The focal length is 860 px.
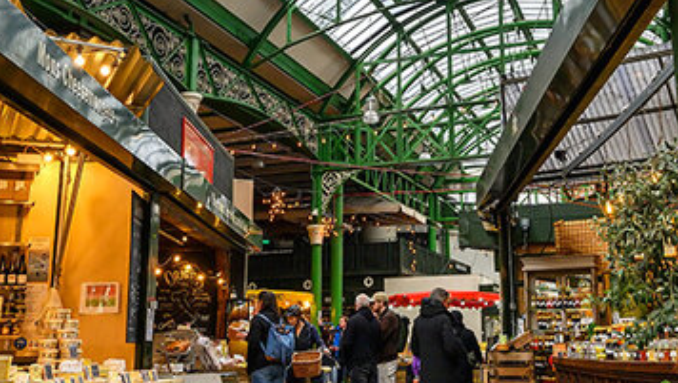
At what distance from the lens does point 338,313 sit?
70.1ft

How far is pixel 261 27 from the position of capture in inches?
666

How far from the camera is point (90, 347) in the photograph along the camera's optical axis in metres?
8.78

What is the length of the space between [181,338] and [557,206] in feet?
35.2

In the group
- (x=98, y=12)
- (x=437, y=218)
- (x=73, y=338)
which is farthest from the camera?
(x=437, y=218)

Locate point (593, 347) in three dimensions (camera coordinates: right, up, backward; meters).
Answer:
(2.43, -1.48, -8.45)

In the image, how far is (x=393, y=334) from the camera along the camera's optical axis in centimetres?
1123

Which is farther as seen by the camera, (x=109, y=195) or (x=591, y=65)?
(x=109, y=195)

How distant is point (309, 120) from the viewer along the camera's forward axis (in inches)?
824

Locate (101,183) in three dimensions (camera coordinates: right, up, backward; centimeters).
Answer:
(-250, 9, -907)

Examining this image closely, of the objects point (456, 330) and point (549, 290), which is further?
point (549, 290)

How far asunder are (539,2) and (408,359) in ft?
36.1

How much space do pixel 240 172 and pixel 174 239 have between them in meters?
8.56

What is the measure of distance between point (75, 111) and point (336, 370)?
966 cm

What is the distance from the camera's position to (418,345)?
9270 mm

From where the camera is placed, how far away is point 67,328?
25.2 feet

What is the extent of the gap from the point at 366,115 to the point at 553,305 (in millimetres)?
5230

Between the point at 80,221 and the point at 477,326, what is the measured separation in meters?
19.3

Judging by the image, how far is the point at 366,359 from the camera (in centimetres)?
1033

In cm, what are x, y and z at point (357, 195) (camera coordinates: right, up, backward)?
(57, -9, -2770)

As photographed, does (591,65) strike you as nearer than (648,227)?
No

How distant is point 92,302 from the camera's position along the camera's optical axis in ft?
29.0

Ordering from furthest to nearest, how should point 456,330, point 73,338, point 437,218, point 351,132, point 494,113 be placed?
point 437,218 > point 494,113 > point 351,132 > point 456,330 > point 73,338
